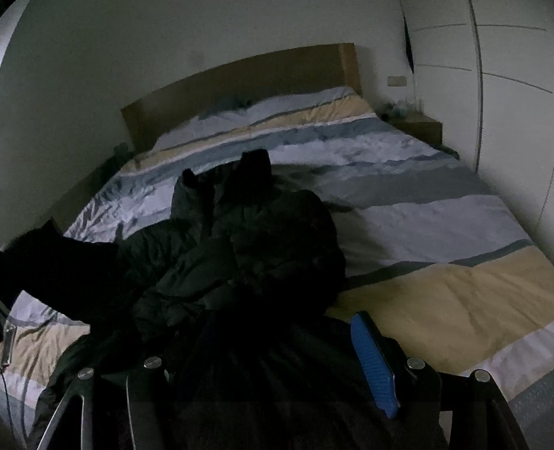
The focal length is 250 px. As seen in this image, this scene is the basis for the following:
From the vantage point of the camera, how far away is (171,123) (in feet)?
5.675

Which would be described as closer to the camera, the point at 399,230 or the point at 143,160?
the point at 399,230

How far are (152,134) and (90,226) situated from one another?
1196 mm

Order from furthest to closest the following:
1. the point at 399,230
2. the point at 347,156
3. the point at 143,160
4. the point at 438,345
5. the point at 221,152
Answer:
the point at 143,160
the point at 221,152
the point at 347,156
the point at 399,230
the point at 438,345

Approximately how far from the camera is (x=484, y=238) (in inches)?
13.84

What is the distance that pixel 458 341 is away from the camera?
0.224 m

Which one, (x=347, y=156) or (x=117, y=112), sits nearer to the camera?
(x=347, y=156)

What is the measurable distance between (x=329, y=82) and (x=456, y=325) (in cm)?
177.1

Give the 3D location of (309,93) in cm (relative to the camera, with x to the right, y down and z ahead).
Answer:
(23.0, -97.0, 159.6)

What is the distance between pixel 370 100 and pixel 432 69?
1.901ft

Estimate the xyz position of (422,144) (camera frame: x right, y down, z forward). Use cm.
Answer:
(54.0, -31.6, 77.1)

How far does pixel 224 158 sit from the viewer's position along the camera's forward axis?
3.495ft

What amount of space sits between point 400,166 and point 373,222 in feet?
0.997

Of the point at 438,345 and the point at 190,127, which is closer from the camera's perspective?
the point at 438,345

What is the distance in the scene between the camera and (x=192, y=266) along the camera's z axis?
33.0 centimetres

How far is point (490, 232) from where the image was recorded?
0.359m

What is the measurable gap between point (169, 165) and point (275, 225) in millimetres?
1096

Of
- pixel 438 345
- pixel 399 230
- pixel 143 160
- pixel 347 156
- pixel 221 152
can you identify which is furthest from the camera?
pixel 143 160

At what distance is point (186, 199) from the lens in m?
0.619

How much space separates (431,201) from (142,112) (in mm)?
2090

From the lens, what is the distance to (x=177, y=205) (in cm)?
63.2

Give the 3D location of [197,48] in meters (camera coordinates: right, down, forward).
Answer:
(-0.604, -1.356, 1.439)

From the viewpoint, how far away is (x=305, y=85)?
157.6cm
